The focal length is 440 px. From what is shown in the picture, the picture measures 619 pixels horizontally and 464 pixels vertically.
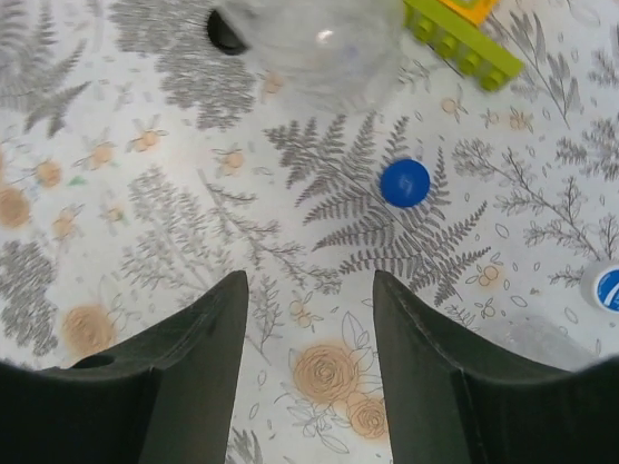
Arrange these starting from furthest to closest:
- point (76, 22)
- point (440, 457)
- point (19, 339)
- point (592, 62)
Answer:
point (19, 339) > point (76, 22) > point (592, 62) > point (440, 457)

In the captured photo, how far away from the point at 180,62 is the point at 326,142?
0.363ft

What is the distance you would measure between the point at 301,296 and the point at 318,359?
0.144 ft

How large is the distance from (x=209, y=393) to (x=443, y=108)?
0.747ft

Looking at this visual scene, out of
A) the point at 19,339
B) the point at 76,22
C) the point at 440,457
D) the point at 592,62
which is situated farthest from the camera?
the point at 19,339

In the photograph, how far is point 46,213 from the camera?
310mm

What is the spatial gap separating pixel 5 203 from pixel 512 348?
361mm

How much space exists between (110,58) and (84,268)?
146 mm

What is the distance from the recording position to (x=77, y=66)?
297 millimetres

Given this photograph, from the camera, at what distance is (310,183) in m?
0.281

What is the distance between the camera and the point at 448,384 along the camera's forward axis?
0.211ft

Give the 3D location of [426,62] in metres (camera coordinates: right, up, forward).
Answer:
(0.072, 0.103, 0.263)

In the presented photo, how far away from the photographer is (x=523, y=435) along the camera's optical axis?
49 mm

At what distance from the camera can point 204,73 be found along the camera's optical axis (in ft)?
0.932

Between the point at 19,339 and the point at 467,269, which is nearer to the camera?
the point at 467,269

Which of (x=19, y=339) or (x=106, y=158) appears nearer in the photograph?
(x=106, y=158)

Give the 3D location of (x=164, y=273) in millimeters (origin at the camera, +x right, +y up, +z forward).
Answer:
(-99, -28, 301)

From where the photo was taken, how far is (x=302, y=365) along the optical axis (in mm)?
292

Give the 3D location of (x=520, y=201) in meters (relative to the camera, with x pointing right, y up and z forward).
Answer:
(0.128, 0.018, 0.263)

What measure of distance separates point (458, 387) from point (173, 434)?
4.5cm

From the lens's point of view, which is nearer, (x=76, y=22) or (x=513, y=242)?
(x=513, y=242)

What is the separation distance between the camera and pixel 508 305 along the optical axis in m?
0.269

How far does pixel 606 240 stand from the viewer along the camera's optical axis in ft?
0.846
